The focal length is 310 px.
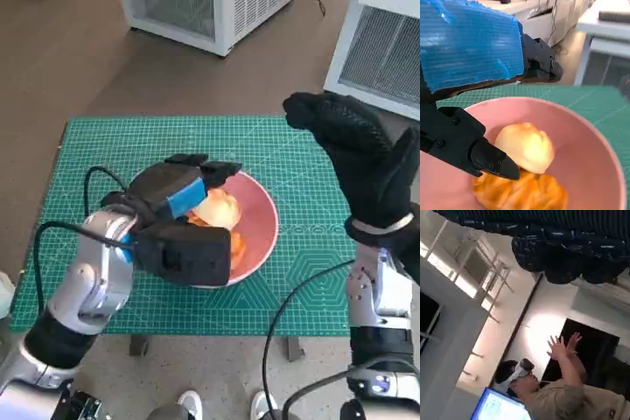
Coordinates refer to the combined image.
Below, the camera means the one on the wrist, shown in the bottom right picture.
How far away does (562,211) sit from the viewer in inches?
3.06

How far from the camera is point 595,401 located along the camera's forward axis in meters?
1.48

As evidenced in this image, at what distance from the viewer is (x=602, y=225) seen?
2.96 inches

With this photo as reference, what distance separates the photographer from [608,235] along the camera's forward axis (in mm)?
76

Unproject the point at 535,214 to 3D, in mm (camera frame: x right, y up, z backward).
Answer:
(3, 27, -82)

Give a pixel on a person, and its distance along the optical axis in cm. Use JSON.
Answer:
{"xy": [572, 401], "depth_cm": 137.1}

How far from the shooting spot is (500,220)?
87 mm

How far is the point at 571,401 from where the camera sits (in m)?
1.37

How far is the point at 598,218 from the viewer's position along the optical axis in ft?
0.25

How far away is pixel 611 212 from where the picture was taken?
7.3 cm

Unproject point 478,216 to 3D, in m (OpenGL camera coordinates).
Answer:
(-0.013, 0.028, -0.089)
